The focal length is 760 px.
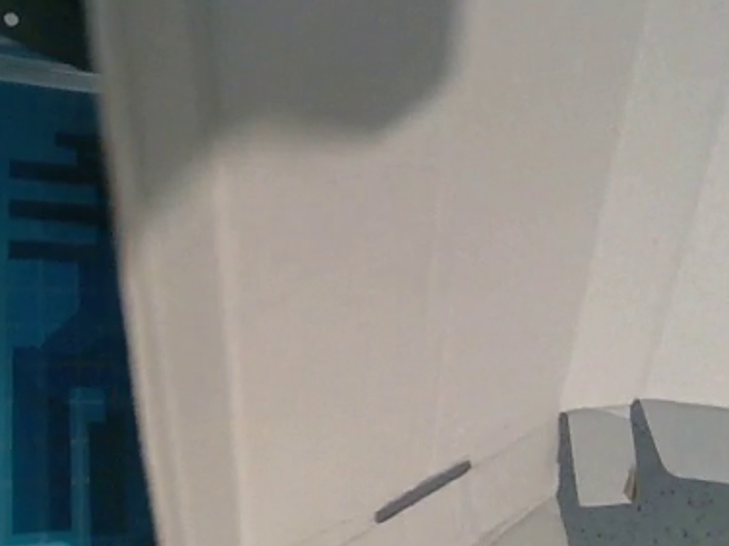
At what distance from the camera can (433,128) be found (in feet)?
0.56

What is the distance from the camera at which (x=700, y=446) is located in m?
0.26

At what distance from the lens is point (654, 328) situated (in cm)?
25.6

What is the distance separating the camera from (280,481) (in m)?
0.18

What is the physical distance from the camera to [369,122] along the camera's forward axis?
0.16 metres

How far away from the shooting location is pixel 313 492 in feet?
0.61

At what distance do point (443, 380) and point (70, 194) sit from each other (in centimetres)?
65.4

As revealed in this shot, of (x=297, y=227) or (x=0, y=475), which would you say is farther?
(x=0, y=475)

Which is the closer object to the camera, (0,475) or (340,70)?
(340,70)

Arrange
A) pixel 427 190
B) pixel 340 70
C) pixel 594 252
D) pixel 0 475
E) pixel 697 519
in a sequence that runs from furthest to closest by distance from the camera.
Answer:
pixel 0 475 > pixel 697 519 > pixel 594 252 > pixel 427 190 > pixel 340 70

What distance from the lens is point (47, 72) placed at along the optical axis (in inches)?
30.70

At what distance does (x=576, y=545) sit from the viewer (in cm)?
44.4

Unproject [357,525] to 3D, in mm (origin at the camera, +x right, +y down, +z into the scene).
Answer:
(-2, 70, 205)

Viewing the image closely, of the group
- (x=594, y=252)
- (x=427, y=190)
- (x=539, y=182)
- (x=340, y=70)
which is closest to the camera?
(x=340, y=70)

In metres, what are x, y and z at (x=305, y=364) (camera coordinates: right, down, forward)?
(-0.013, 0.021, 0.169)

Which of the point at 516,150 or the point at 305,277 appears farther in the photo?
the point at 516,150

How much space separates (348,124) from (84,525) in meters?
0.64

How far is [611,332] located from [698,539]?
0.19m

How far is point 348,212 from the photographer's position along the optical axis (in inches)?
6.40

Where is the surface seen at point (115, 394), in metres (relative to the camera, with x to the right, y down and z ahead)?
(-0.246, 0.119, 0.726)

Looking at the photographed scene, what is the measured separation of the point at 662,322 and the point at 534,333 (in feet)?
0.18

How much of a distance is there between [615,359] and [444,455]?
0.238 feet

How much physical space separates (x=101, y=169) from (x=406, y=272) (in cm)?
68.2
